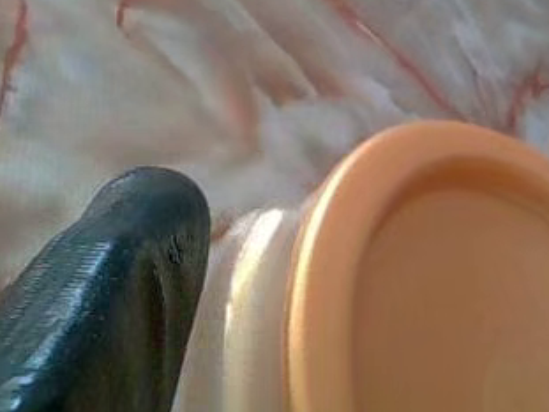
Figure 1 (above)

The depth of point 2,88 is 165 millimeters.
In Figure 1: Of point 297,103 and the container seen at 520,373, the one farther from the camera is point 297,103.
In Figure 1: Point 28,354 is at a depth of 65 millimeters.
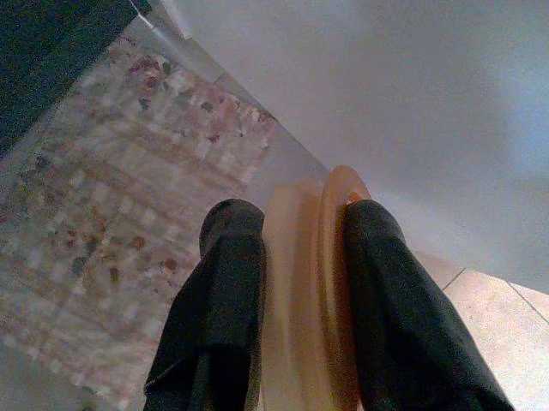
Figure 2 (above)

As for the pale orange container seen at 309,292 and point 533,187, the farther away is point 533,187.
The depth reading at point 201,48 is 673 millimeters.
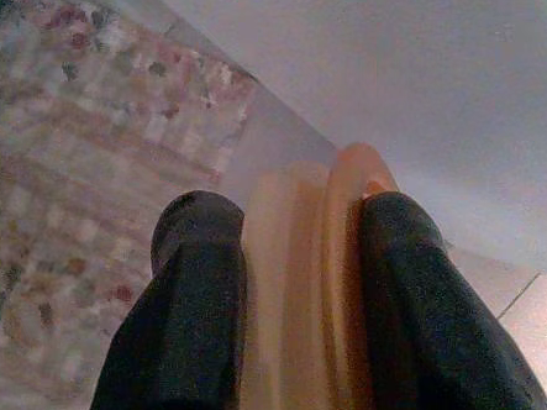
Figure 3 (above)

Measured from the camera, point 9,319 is 694 millimeters away.
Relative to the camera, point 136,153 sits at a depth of 686 millimeters.
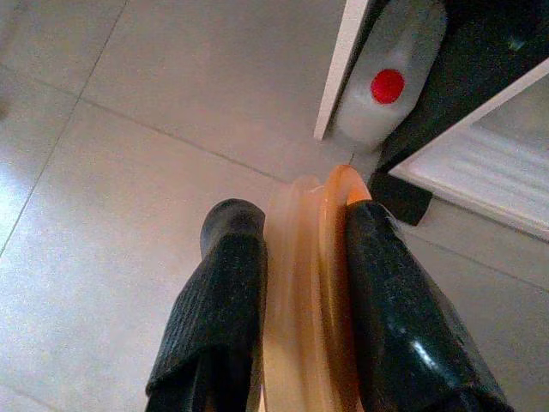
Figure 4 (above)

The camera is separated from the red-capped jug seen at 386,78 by 466 millimeters.
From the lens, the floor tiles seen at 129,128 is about 720 millimeters away.
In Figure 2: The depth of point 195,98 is 673 millimeters.
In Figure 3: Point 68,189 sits 689 millimeters from the camera.
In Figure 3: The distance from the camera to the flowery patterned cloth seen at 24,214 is 691 millimeters.
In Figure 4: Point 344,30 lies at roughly 356 millimeters from the camera.
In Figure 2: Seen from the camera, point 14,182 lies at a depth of 684 millimeters.
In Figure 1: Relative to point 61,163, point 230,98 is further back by 42 millimeters.
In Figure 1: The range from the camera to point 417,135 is 136 millimeters.
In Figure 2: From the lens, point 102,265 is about 677 millimeters away.
